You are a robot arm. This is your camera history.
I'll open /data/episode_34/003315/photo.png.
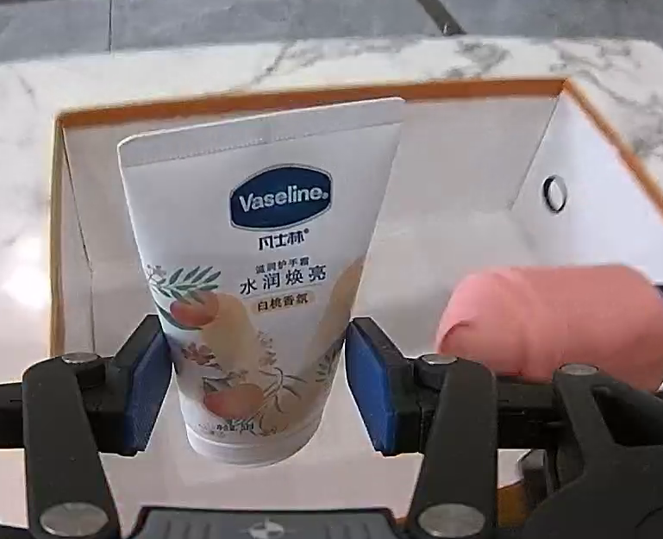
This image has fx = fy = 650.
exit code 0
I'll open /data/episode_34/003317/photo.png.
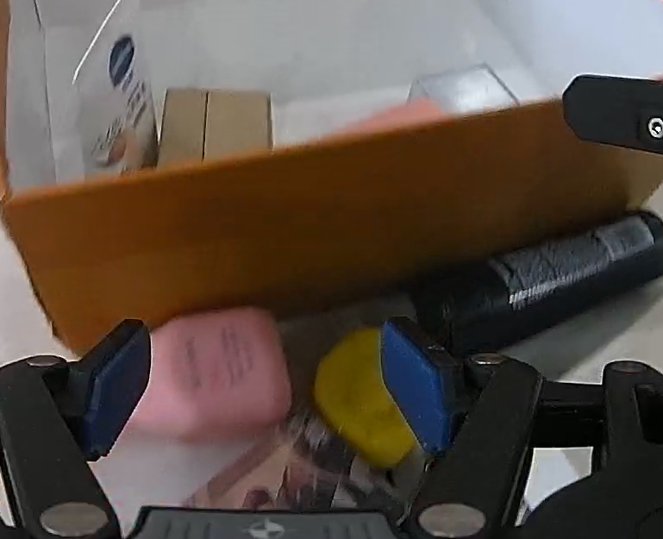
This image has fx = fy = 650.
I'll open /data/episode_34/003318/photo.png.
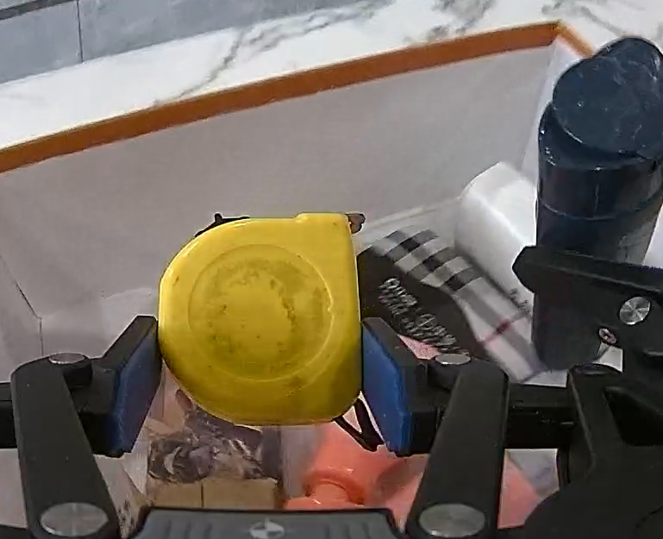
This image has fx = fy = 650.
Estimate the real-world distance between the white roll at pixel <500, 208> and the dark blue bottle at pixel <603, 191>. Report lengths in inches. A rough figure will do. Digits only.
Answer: 7
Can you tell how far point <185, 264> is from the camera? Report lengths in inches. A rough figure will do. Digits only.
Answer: 6
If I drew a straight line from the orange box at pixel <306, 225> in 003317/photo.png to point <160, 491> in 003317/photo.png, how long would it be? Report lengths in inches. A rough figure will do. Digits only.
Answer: 5
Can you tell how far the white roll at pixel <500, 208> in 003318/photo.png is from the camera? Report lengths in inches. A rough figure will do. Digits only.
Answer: 11
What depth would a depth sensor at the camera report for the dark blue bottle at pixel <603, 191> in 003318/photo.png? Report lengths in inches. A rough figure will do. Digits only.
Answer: 5
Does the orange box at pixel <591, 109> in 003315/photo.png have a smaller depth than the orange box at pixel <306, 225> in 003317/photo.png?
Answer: Nope
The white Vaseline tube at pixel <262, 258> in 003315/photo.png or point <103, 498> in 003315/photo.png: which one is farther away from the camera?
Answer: white Vaseline tube at pixel <262, 258> in 003315/photo.png
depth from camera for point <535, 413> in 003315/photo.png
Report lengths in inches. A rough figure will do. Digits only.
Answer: 4
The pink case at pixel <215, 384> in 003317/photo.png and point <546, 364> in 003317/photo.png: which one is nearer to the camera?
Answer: pink case at pixel <215, 384> in 003317/photo.png
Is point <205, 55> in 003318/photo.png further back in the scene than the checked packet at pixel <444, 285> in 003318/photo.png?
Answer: Yep
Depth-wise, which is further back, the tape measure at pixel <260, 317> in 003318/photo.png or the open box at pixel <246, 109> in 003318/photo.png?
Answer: open box
